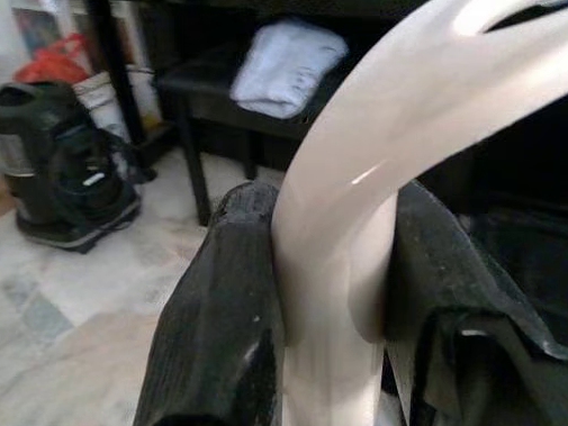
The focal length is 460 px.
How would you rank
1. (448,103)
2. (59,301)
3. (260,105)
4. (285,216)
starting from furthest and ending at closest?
(59,301), (260,105), (448,103), (285,216)

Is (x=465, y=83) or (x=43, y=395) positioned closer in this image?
(x=465, y=83)

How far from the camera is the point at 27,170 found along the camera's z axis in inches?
45.03

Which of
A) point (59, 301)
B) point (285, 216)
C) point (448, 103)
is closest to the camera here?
point (285, 216)

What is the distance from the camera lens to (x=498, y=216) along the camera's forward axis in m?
0.966

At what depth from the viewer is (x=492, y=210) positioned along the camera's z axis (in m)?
0.979

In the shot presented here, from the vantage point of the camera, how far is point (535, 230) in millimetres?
932

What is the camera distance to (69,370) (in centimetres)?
98.4

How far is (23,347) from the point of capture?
1.034 metres

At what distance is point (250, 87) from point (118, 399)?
0.686 m

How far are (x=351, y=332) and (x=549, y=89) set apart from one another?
5.8cm

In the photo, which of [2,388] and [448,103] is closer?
[448,103]

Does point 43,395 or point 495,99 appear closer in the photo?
point 495,99

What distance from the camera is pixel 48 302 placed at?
113.5 cm

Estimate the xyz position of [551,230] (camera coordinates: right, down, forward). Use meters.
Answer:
(0.541, 0.036, 0.932)

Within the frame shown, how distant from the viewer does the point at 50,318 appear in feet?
3.596

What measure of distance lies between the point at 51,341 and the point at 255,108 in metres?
0.714

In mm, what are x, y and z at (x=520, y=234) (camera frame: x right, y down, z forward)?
(476, 43, 929)

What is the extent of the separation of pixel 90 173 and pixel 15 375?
50.6 centimetres

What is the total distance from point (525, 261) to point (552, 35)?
91.4 centimetres

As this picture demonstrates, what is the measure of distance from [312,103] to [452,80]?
809 millimetres

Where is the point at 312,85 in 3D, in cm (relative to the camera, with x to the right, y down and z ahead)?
(5.5, -24.7, 88.5)

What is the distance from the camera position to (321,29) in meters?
0.945
